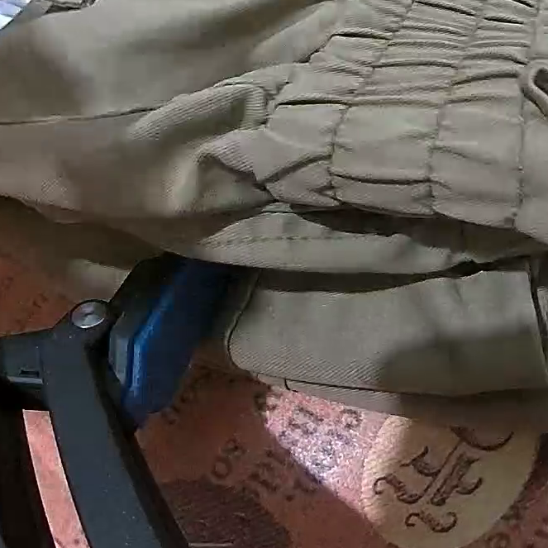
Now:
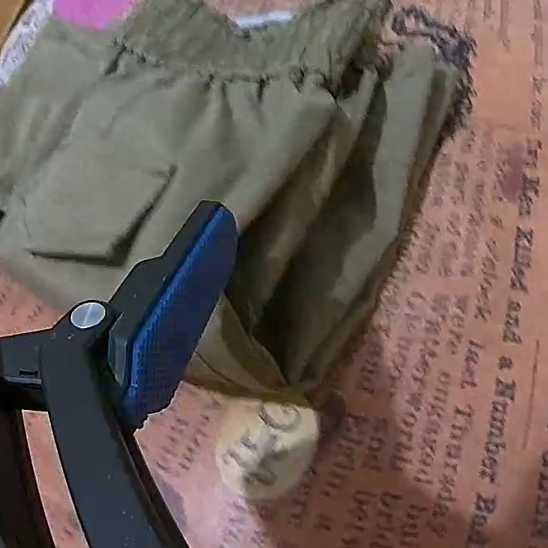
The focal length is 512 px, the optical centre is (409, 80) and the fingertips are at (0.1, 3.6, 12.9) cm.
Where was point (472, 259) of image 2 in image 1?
out of view
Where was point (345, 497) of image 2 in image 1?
out of view
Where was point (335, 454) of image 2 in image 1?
out of view
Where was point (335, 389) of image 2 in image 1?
out of view
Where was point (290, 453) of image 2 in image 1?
[487, 487]
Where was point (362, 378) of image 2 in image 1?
out of view
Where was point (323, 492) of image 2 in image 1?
[526, 545]
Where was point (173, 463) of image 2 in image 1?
[284, 479]
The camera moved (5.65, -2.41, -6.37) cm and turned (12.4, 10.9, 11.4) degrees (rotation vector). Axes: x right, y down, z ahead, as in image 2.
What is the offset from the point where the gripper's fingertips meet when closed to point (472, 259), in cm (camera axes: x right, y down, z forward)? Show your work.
Same point in image 1: out of view, so can't triangulate
Depth ≈ 19.0 cm
Right of the camera ≈ 2.4 cm
Down from the camera ≈ 7.0 cm
Offset = (right, down, depth) - fingertips = (2.4, 7.0, 19.0) - (0.1, 3.6, 12.9) = (2.3, 3.4, 6.1) cm
Would closing now pinch that exact spot? no
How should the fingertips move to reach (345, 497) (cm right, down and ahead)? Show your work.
Same point in image 1: out of view, so can't triangulate
Depth ≈ 11.5 cm
Right of the camera ≈ -1.9 cm
Down from the camera ≈ 12.5 cm
Offset = (right, down, depth) - fingertips = (-1.9, 12.5, 11.5) - (0.1, 3.6, 12.9) = (-2.0, 8.9, -1.4) cm
Would closing now pinch that exact spot? no
